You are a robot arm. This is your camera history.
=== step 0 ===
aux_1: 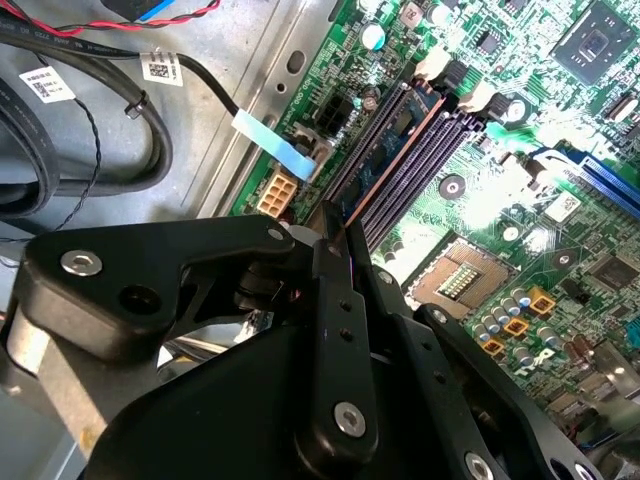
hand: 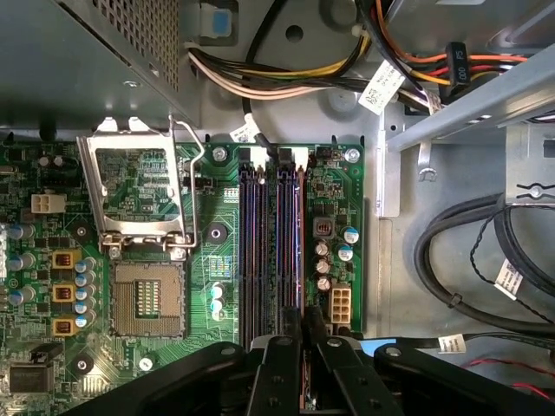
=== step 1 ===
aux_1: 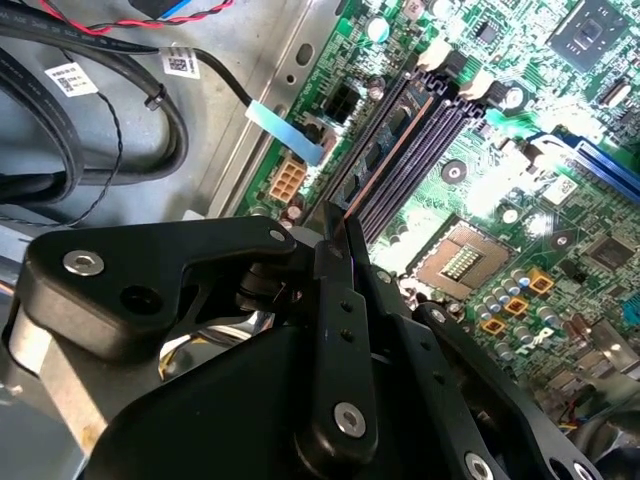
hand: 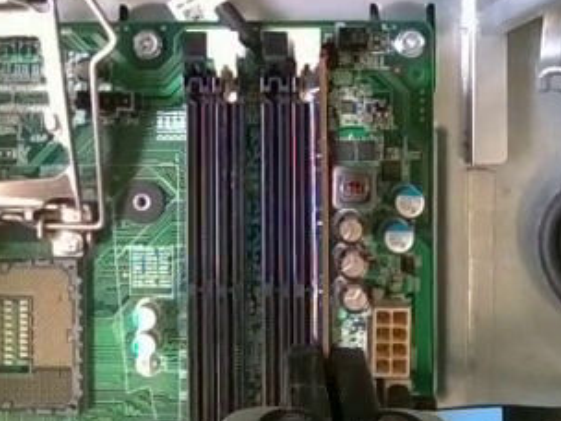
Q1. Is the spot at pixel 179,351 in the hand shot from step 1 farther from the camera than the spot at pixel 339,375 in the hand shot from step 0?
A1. Yes.

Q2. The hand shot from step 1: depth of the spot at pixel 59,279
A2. Roughly 20.3 centimetres.

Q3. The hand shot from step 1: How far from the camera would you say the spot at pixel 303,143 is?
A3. Roughly 19.3 centimetres.

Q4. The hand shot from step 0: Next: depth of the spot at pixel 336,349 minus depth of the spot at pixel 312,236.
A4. Roughly -7.0 centimetres.

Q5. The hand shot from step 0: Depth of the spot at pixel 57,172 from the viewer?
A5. Roughly 18.6 centimetres.

